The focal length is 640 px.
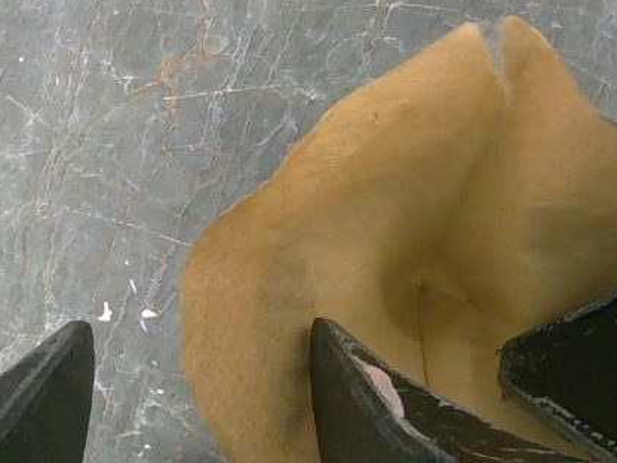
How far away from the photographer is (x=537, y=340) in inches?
5.70

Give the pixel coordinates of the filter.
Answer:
[445, 224]

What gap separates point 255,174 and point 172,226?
2.06 inches

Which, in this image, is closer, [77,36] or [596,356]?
[596,356]

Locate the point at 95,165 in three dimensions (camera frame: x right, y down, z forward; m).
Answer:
(-0.118, -0.037, 0.345)

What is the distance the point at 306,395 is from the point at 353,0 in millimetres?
241

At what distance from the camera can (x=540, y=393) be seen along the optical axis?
13.5 centimetres

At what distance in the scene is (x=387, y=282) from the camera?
15.4 centimetres

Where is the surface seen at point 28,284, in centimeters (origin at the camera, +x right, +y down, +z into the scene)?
(-16.0, 3.0, 34.7)

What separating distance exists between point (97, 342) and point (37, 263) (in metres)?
0.057

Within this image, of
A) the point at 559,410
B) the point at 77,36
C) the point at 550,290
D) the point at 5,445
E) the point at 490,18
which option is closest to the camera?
the point at 5,445

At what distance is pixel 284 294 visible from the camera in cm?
14.1

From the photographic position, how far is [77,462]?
12.0 centimetres

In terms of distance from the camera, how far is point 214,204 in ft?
1.100

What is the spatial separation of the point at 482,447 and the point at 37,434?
0.208 ft

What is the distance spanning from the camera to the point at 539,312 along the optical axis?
0.152m

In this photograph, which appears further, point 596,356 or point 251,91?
point 251,91

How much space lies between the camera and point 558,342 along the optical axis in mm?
140
